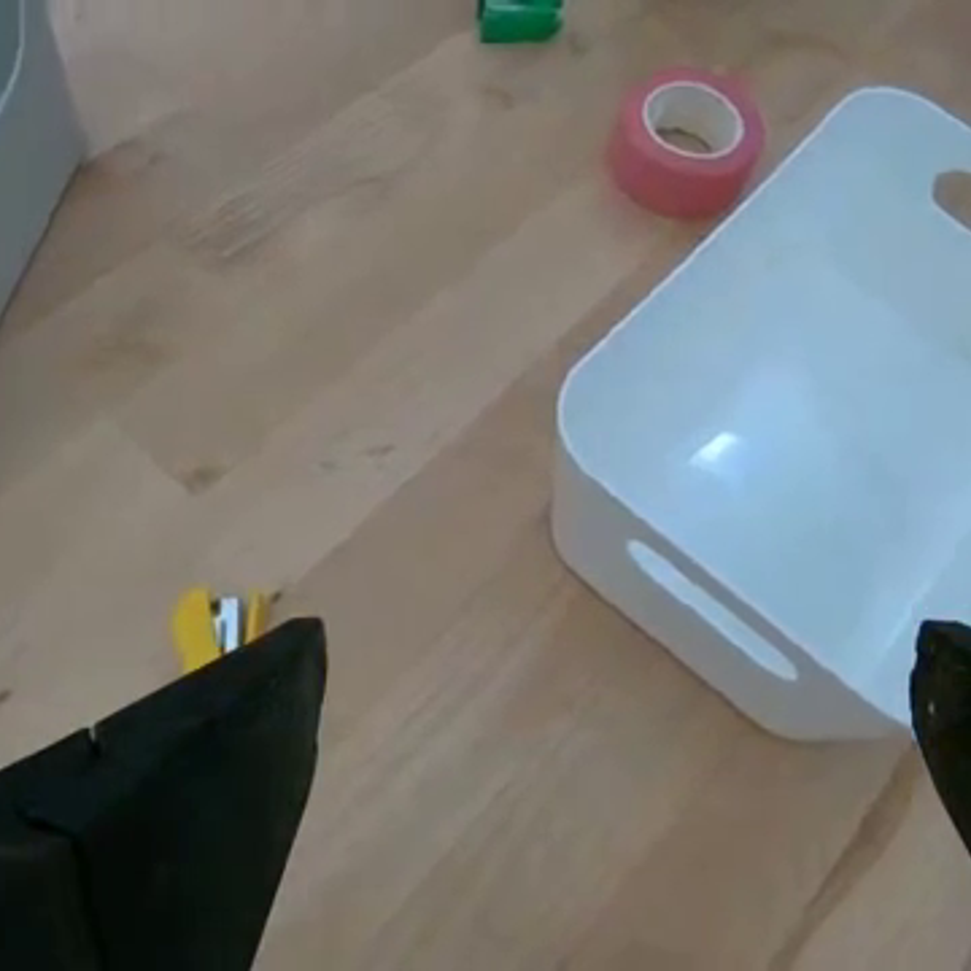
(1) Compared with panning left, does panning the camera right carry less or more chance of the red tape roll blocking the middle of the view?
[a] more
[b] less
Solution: [a]
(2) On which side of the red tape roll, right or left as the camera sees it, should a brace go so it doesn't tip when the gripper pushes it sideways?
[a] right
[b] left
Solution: [a]
